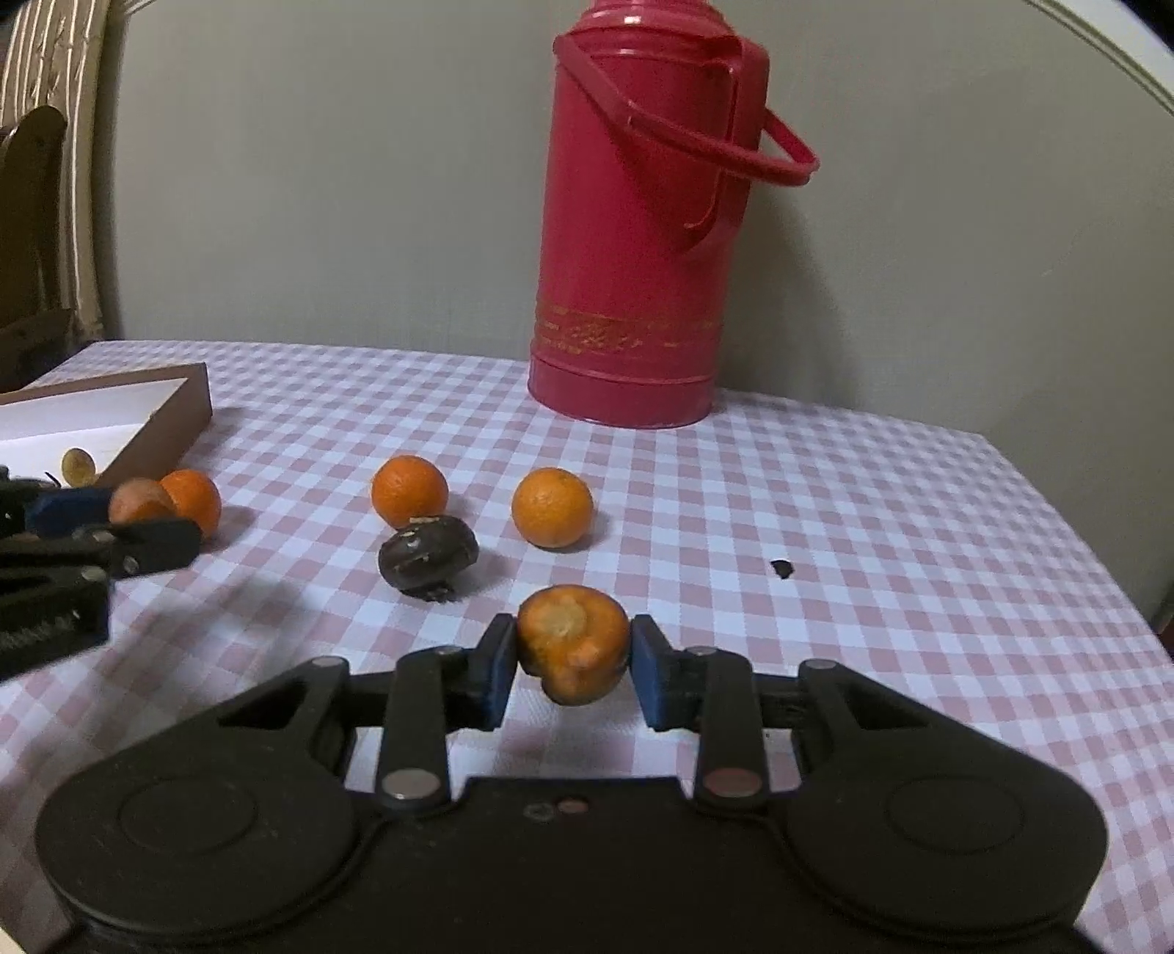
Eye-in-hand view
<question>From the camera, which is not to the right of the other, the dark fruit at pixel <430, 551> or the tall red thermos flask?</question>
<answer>The dark fruit.</answer>
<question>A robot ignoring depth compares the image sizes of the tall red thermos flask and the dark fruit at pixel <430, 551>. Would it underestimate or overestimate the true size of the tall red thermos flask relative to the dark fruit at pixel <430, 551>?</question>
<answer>Underestimate.</answer>
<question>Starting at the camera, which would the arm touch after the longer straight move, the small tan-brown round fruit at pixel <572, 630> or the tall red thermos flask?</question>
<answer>The tall red thermos flask.</answer>
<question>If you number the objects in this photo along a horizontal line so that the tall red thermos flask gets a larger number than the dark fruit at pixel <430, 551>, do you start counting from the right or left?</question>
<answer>Left.</answer>
